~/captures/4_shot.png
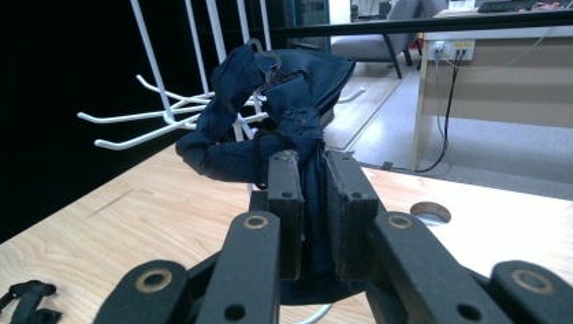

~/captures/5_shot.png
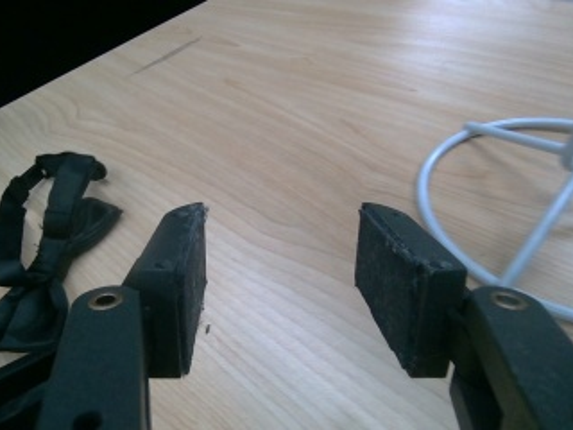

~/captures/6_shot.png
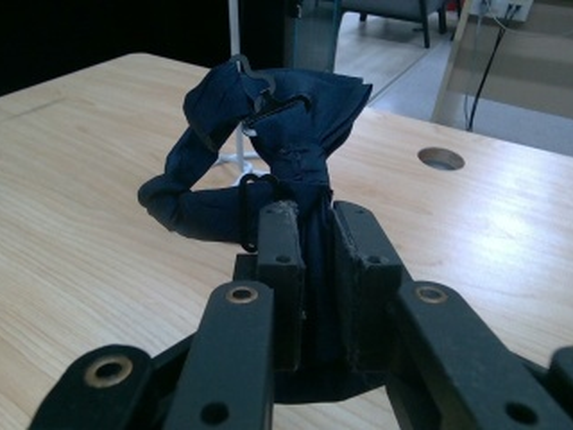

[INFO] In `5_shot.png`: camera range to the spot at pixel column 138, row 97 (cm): 32.1
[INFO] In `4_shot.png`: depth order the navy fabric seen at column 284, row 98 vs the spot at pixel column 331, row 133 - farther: spot at pixel column 331, row 133
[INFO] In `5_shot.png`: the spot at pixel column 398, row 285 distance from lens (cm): 8.1
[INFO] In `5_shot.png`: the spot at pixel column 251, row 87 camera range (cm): 31.4
